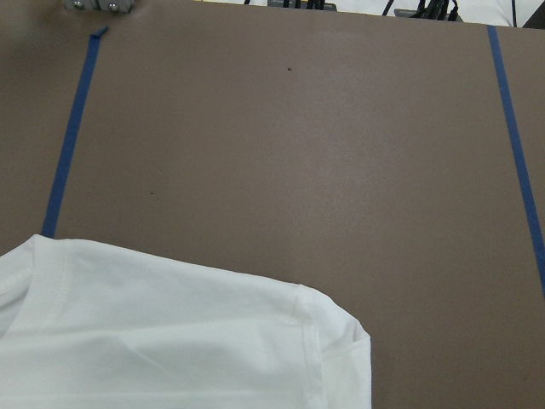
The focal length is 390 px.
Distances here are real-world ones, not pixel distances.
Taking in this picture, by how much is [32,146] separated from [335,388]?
30.5 centimetres

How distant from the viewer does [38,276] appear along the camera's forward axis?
289mm

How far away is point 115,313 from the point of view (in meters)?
0.28

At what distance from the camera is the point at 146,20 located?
0.39 meters

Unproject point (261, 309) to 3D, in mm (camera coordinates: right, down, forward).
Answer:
(-9, 79, 292)

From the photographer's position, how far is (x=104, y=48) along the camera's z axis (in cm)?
37.2

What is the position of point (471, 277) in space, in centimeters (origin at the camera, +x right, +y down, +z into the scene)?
(15.9, 6.0, 31.6)

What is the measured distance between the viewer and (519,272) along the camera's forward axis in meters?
0.32

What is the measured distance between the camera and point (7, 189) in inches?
12.34

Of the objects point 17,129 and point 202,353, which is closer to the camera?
point 202,353

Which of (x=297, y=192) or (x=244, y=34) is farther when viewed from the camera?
(x=244, y=34)

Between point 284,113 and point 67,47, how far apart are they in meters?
0.21

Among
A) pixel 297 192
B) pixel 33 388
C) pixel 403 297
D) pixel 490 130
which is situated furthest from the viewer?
pixel 490 130

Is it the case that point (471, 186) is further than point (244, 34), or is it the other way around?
point (244, 34)

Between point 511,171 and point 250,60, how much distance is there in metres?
0.26

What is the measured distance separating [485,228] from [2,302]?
380 mm

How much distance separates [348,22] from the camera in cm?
40.8

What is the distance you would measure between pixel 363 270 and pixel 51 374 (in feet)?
0.77

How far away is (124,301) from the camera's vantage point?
0.943 feet

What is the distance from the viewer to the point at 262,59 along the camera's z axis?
38.2 centimetres

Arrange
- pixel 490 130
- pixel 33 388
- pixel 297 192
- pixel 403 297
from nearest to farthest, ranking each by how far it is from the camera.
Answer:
pixel 33 388, pixel 403 297, pixel 297 192, pixel 490 130

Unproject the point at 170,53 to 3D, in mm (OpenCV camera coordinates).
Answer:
(-98, -143, 376)

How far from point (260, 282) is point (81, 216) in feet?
0.49
